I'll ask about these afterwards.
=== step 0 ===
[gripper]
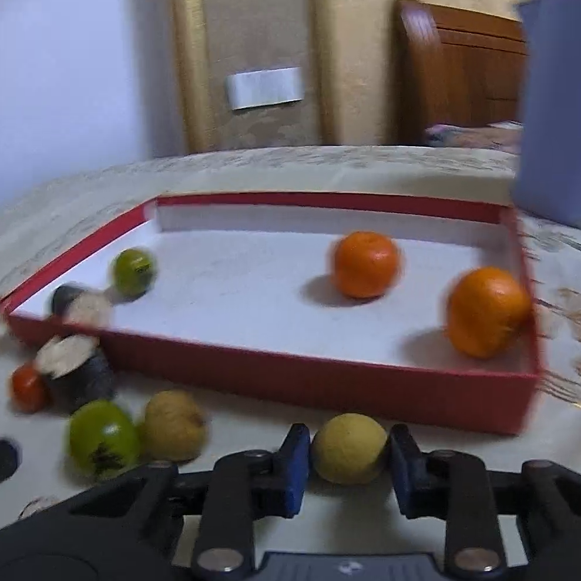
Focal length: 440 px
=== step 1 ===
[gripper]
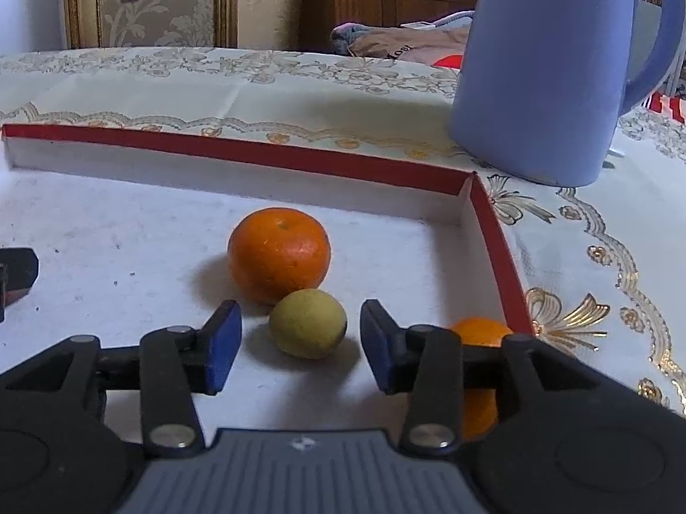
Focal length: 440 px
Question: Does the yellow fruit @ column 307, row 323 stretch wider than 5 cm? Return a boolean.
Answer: False

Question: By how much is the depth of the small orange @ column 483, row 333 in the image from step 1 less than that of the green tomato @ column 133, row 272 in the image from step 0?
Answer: 14.4 cm

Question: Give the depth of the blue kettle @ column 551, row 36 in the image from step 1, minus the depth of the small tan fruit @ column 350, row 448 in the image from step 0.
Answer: 13.3 cm

